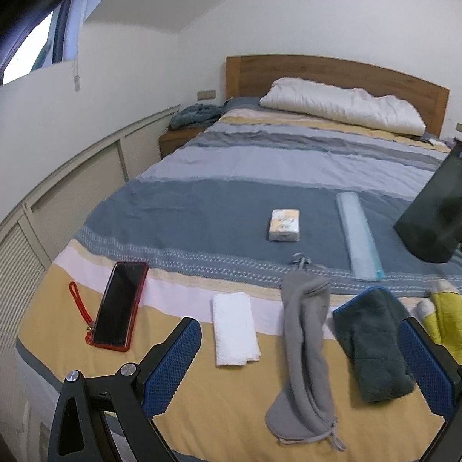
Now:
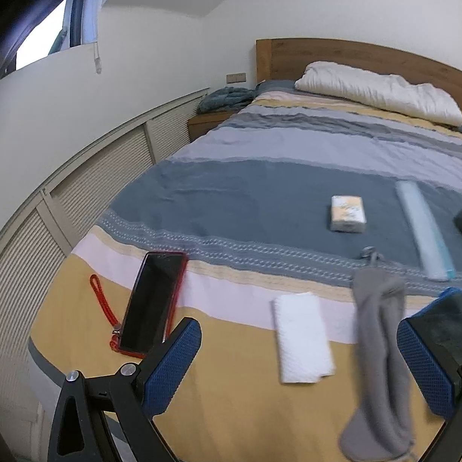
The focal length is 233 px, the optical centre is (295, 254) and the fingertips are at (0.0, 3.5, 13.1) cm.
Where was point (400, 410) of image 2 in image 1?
[316, 392]
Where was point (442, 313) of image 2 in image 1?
[362, 309]
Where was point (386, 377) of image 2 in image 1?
[302, 363]
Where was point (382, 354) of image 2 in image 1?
[299, 343]
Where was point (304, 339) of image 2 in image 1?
[235, 330]
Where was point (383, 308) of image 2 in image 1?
[304, 305]
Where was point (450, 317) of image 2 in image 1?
[370, 312]
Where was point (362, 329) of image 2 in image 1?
[285, 322]
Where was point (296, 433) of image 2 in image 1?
[229, 410]
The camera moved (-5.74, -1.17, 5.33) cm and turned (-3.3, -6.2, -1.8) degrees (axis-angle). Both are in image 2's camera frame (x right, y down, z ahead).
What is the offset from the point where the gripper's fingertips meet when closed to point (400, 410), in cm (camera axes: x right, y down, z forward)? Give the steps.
Same point in image 1: (316, 392)
Lens distortion: too large to triangulate
Depth ≈ 17.2 cm
Right of the camera ≈ 10.3 cm
Down from the camera ≈ 15.3 cm
Offset = (right, down, depth) − fingertips = (10.3, 15.3, 17.2) − (0.0, 3.5, 13.1) = (10.3, 11.8, 4.1) cm
Is that point where the fingertips would close? no
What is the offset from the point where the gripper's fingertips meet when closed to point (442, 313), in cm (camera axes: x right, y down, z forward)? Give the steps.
Same point in image 1: (362, 309)
Lens distortion: too large to triangulate
Depth ≈ 22.5 cm
Right of the camera ≈ 17.2 cm
Down from the camera ≈ 6.9 cm
Offset = (right, down, depth) − fingertips = (17.2, 6.9, 22.5) − (0.0, 3.5, 13.1) = (17.2, 3.4, 9.4) cm
Is that point where the fingertips would close? no
